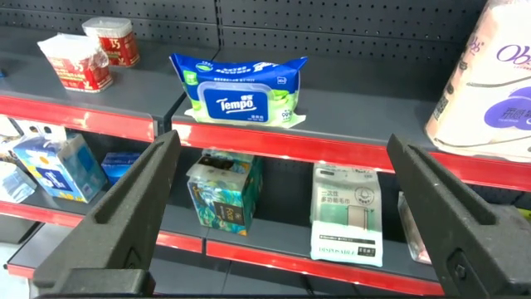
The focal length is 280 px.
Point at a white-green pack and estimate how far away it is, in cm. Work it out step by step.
Position in the image: (345, 216)
Opposite edges: (311, 215), (381, 215)
Size in the image = 381 - 311 = 70 px
Actual size ≈ 17.3 cm
Distance from the camera = focal length * actual size / size in the image = 280 * 17.3 / 70 = 69.2 cm
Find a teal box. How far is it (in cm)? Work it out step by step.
Position in the image: (60, 162)
Opposite edges: (42, 137), (91, 198)
Size in the image = sqrt((91 - 42)^2 + (198 - 137)^2) = 78 px
Actual size ≈ 20.0 cm
Distance from the camera = focal length * actual size / size in the image = 280 * 20.0 / 78 = 71.8 cm
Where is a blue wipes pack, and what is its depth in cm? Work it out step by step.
Position in the image: (242, 94)
Opposite edges: (185, 89), (298, 92)
Size in the image = sqrt((298 - 185)^2 + (92 - 89)^2) = 113 px
Actual size ≈ 16.5 cm
Distance from the camera = focal length * actual size / size in the image = 280 * 16.5 / 113 = 40.9 cm
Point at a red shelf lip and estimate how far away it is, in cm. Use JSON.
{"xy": [128, 127], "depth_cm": 45.5}
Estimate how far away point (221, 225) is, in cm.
70.6
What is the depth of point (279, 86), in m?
0.379
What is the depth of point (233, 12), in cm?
59.7
